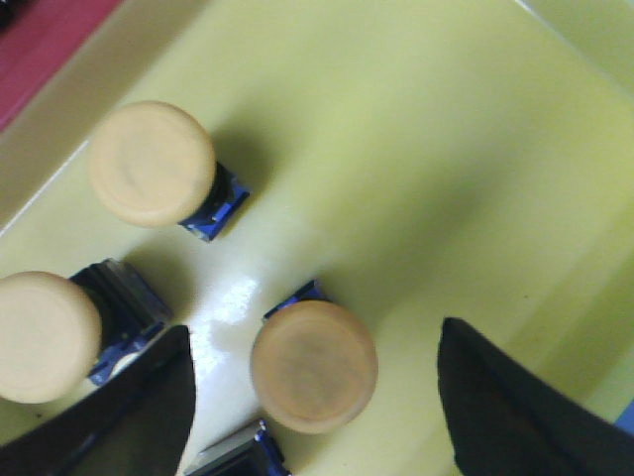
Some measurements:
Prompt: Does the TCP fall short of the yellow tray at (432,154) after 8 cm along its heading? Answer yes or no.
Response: Yes.

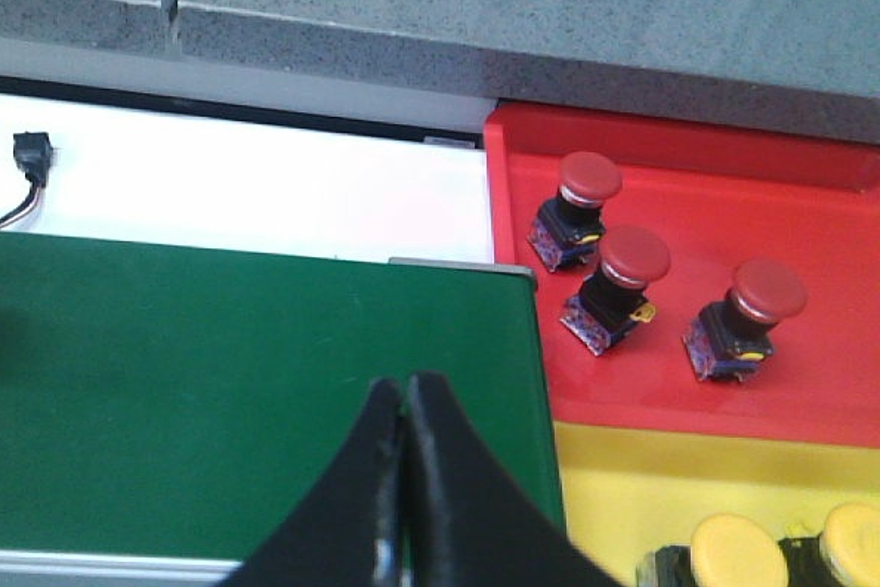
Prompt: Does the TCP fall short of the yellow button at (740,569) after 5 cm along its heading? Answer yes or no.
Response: Yes.

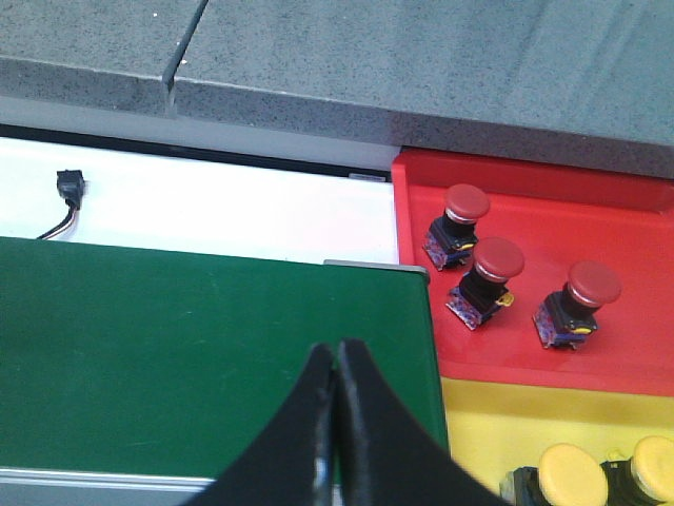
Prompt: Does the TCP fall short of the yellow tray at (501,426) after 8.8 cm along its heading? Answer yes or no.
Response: Yes.

